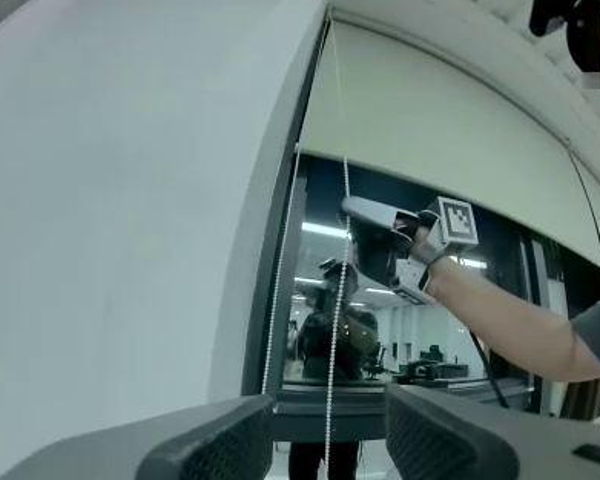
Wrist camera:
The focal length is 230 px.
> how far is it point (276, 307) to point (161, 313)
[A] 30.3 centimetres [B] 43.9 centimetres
A
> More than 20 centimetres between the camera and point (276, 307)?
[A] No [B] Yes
B
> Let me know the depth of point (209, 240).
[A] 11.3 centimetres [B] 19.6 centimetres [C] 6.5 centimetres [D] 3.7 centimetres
B
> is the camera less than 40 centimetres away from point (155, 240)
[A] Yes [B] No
A
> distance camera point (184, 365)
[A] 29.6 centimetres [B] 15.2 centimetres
B
